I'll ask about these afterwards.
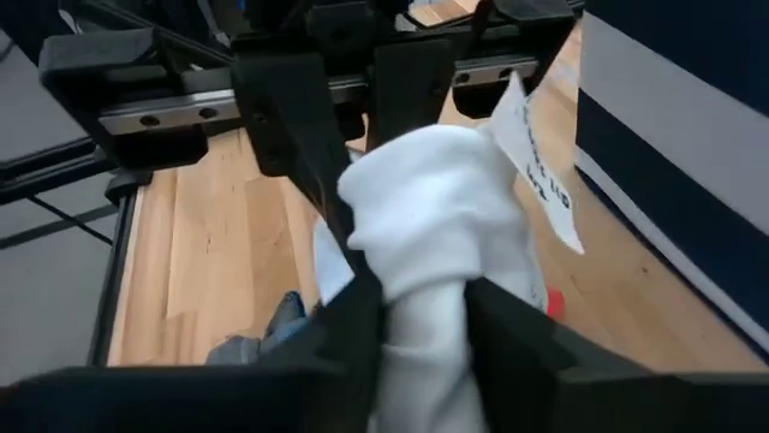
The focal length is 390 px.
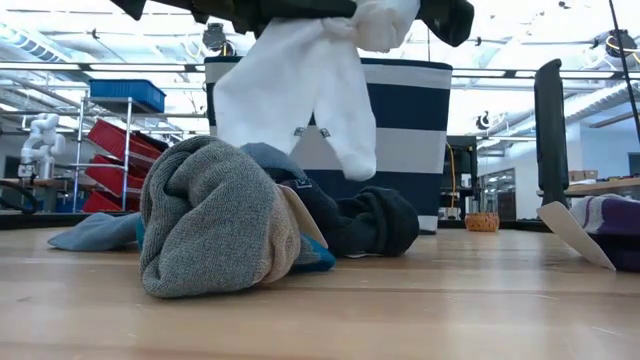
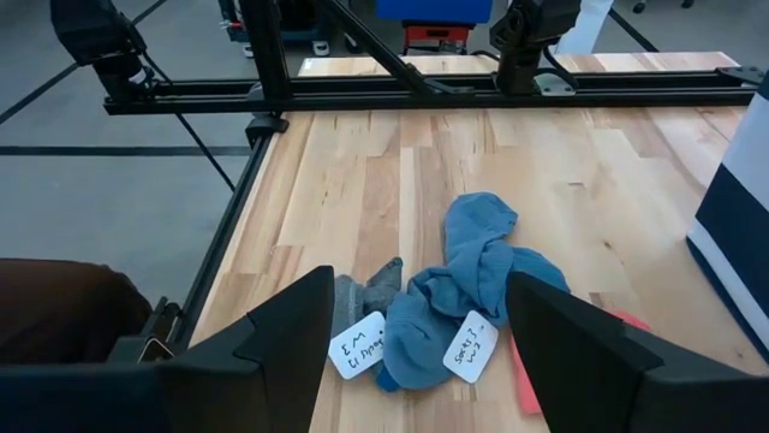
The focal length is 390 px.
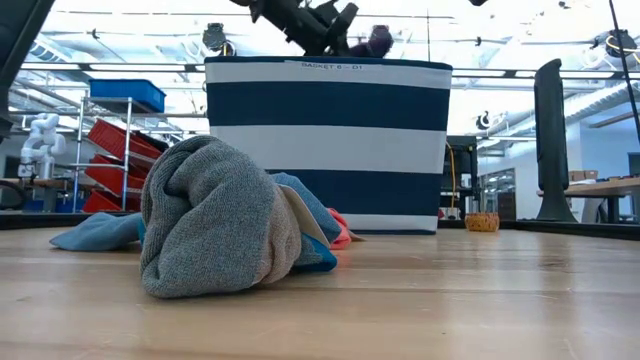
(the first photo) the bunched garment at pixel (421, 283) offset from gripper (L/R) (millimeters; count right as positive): -3
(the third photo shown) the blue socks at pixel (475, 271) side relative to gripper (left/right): right
